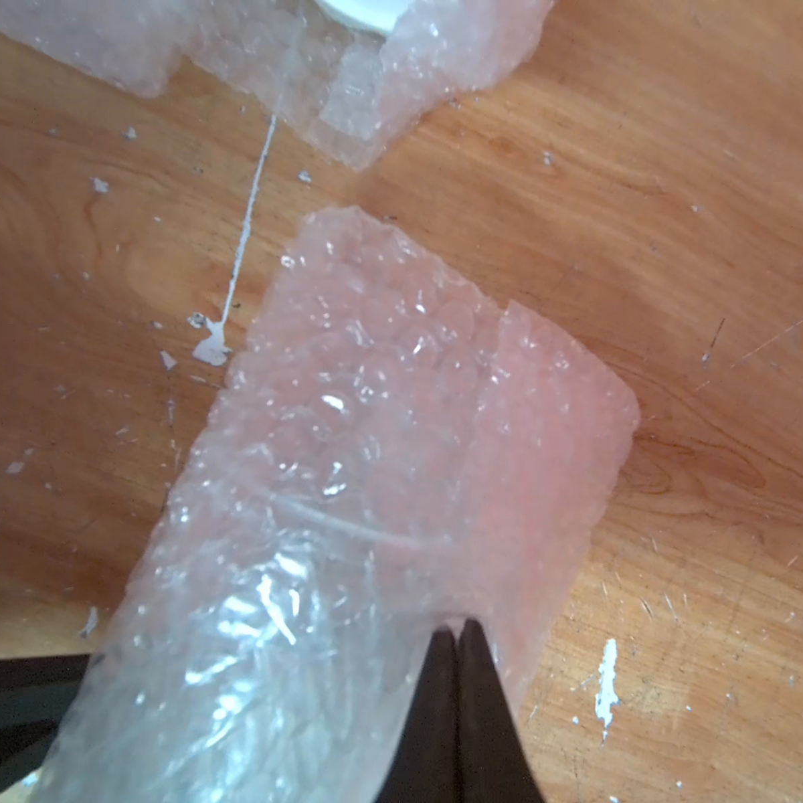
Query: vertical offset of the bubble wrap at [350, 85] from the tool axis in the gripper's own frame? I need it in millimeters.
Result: 106 millimeters up
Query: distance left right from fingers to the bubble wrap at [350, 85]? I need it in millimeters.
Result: 37 millimeters to the left
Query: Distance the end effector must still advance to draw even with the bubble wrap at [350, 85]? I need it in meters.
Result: around 0.108 meters
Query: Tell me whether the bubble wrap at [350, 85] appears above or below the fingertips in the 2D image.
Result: above
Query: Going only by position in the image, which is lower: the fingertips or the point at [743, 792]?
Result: the point at [743, 792]
